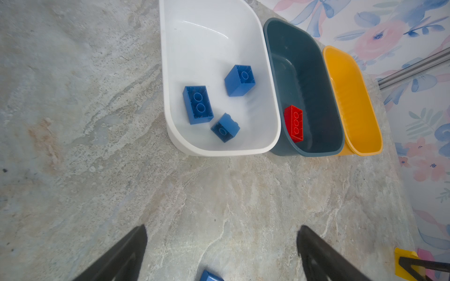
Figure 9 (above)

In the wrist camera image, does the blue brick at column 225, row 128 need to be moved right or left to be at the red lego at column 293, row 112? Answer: right
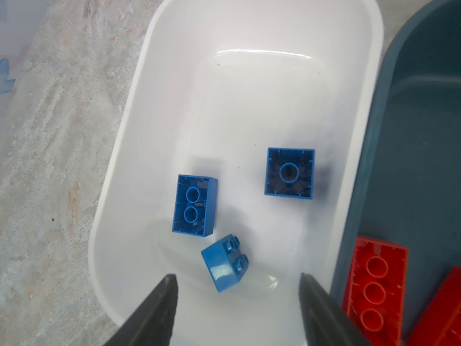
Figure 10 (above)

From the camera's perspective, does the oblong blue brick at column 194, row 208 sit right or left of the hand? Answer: left
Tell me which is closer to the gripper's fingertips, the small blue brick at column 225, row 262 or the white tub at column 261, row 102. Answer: small blue brick
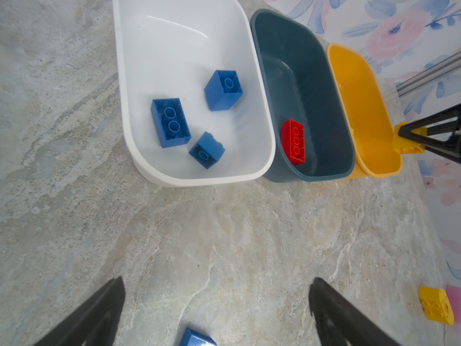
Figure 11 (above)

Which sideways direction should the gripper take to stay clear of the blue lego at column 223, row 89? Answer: left
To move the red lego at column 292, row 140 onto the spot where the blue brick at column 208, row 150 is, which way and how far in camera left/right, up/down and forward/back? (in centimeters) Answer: left 13.1, down 2.7, back 8.6
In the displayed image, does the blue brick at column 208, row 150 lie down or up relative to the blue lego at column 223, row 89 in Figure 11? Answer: down
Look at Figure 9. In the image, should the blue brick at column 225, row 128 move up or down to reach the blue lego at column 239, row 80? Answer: up
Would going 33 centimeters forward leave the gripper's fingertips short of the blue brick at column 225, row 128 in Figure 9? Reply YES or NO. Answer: NO
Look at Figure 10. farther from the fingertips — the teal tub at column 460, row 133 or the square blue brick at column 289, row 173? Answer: teal tub
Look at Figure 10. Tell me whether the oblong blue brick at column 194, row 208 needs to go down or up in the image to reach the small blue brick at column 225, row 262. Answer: down
